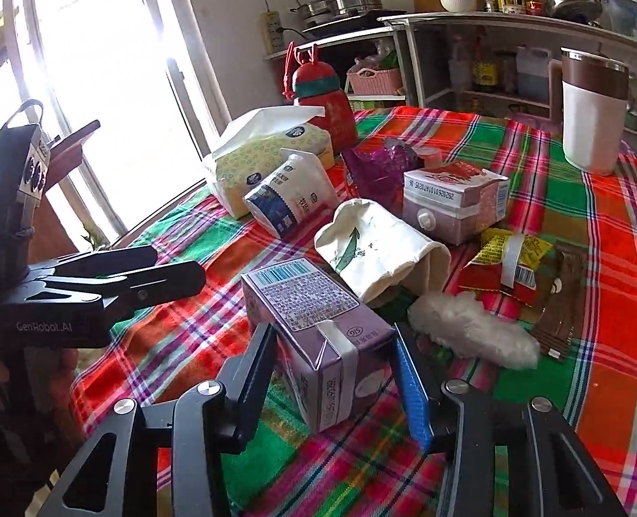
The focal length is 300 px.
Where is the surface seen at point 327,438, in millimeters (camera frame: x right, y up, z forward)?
(4, -85, 122)

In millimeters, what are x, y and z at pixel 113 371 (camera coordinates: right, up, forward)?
(-165, -91, 183)

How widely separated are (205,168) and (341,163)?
0.165 m

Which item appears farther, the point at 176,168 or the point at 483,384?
the point at 176,168

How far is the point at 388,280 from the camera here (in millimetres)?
136

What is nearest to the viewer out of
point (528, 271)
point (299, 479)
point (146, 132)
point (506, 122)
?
point (299, 479)

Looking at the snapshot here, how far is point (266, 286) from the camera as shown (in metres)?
0.133

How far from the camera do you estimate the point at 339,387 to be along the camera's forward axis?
0.105 m

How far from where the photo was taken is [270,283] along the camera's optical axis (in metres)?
0.135

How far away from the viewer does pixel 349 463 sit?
0.360ft

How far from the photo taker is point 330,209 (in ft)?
0.882

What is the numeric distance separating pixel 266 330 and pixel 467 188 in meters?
0.136

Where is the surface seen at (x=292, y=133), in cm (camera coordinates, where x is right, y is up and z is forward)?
(-2.9, 13.8, 30.7)

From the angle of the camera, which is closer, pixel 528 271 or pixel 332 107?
pixel 528 271

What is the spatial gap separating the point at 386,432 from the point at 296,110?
315 millimetres

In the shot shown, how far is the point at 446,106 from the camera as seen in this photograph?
105.3cm

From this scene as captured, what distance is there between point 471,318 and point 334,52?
135.4cm

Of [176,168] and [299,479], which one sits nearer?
[299,479]

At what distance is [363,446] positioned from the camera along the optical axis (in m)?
0.115

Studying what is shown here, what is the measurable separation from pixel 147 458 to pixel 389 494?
9.7 centimetres

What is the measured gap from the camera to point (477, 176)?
0.189 metres

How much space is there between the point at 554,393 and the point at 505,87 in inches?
48.55

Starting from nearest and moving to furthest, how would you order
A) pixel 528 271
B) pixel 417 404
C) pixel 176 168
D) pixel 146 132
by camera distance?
1. pixel 417 404
2. pixel 528 271
3. pixel 146 132
4. pixel 176 168
